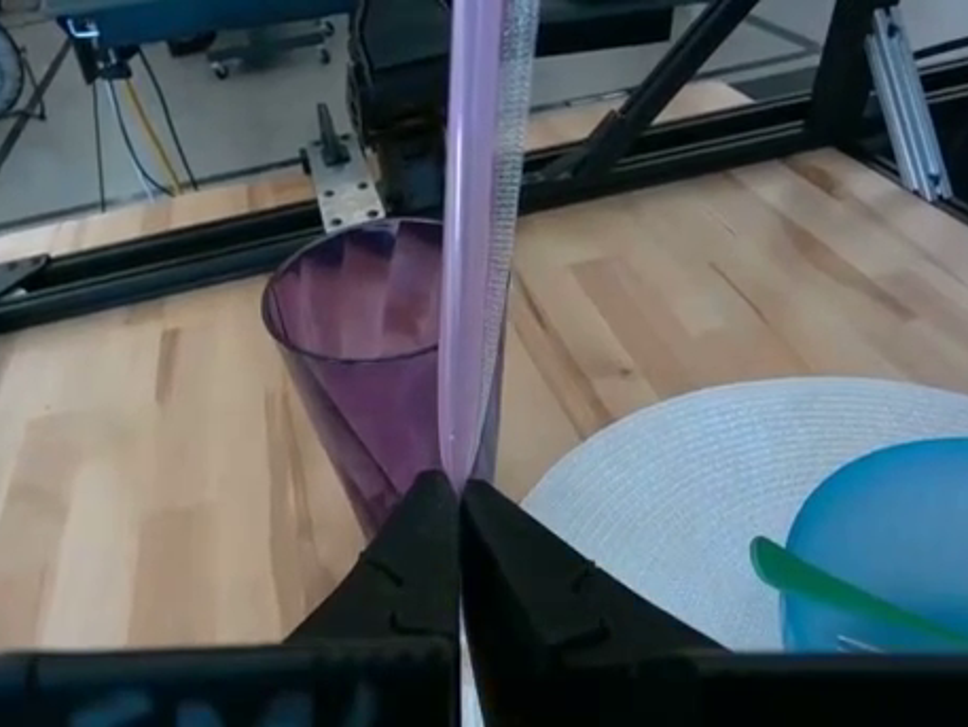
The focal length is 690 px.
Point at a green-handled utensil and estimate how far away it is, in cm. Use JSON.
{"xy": [789, 573], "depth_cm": 23.4}
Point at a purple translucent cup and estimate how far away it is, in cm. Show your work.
Position in the image: (350, 293)
Edge pixels: (352, 227), (352, 505)
Apparent span = 505 - 227 = 278 px
Real span ~ 11.5 cm
Depth = focal length * real span / apparent span = 690 * 11.5 / 278 = 28.5 cm
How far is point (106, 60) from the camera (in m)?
0.88
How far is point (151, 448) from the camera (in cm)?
42.5
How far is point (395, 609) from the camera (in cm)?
6.5
